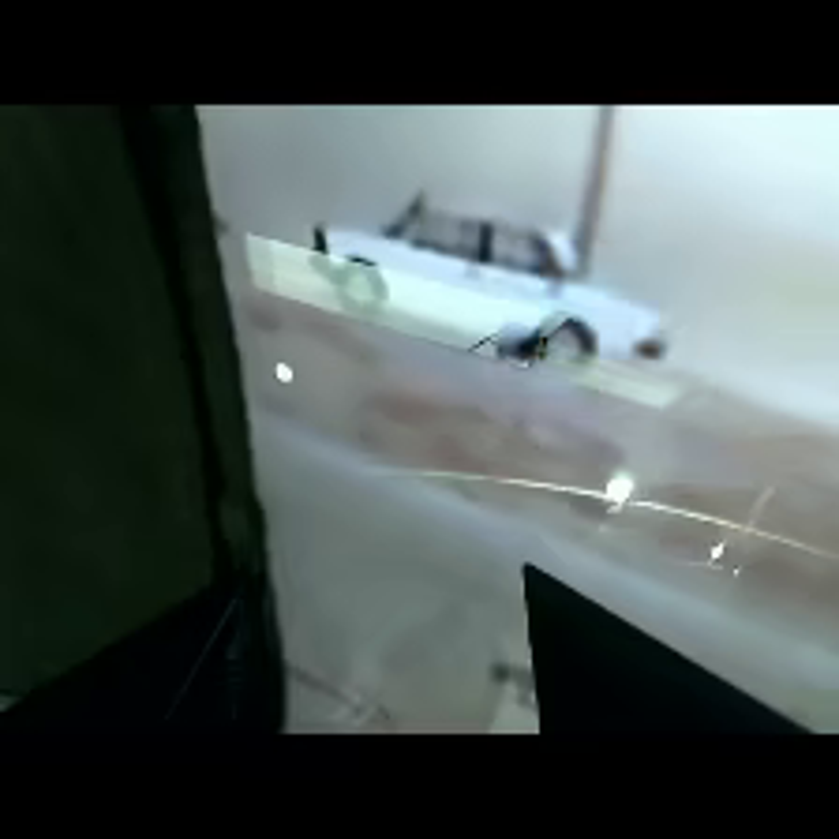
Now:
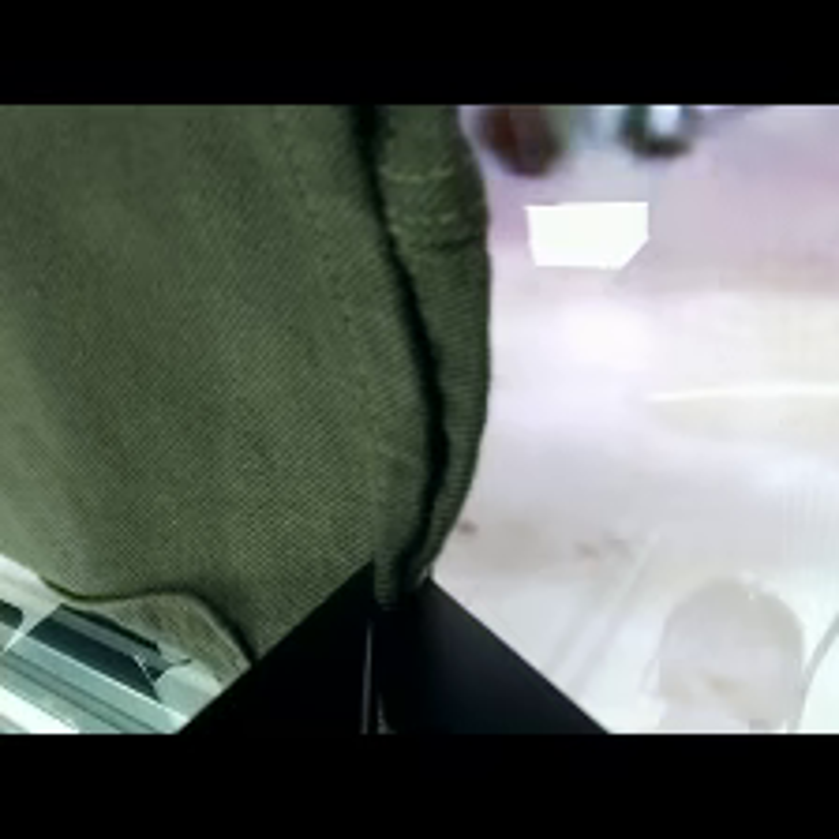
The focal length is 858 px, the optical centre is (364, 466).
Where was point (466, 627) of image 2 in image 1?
on the gripper
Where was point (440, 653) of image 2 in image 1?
on the gripper
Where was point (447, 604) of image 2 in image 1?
on the gripper
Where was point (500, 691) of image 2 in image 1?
on the gripper
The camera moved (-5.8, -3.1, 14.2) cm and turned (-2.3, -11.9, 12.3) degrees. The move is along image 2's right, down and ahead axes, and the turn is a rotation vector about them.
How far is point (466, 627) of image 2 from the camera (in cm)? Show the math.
In image 1: it moves with the camera, so can't triangulate
Estimated depth ≈ 13.4 cm
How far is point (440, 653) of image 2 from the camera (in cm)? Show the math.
In image 1: it moves with the camera, so can't triangulate
Estimated depth ≈ 12.4 cm
